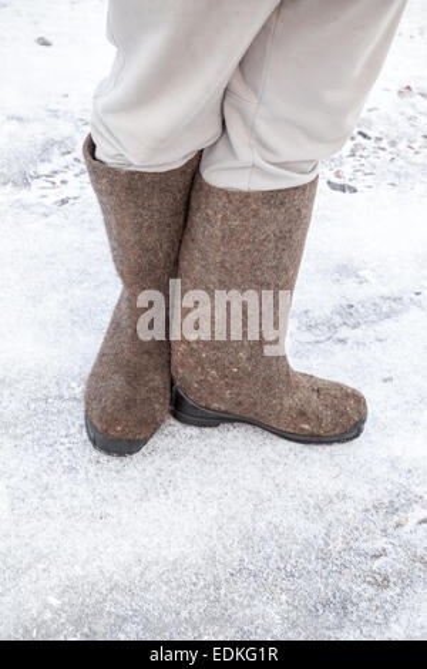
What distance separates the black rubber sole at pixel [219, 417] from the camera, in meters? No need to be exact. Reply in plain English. That's 1.6 m.
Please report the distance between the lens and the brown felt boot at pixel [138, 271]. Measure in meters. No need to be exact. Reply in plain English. 1.5 m.
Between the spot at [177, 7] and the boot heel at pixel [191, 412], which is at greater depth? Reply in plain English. Farther: the boot heel at pixel [191, 412]
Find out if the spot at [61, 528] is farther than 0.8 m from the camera Yep.
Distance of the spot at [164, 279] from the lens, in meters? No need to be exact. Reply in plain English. Depth: 1.5 m.
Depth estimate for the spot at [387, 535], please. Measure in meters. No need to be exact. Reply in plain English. Approximately 1.5 m.
